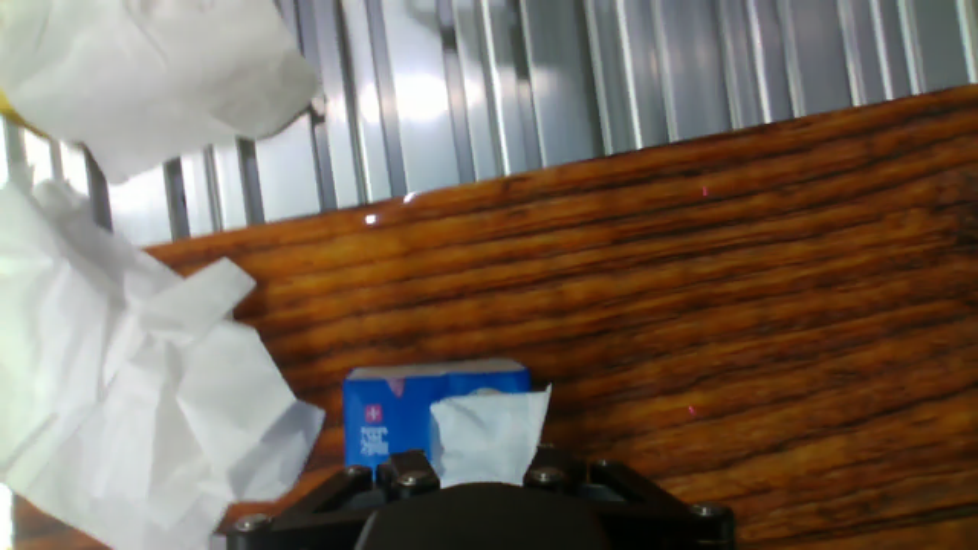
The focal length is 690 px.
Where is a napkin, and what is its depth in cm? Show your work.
Position in the image: (488, 436)
Edges: (432, 439), (539, 436)
Apparent size = √((539 - 432)² + (439 - 436)²) = 107 px
Actual size ≈ 5.1 cm
Depth = focal length × actual size / apparent size = 690 × 5.1 / 107 = 32.9 cm
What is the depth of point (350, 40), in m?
0.390
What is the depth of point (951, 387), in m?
0.408
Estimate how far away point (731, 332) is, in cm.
39.8
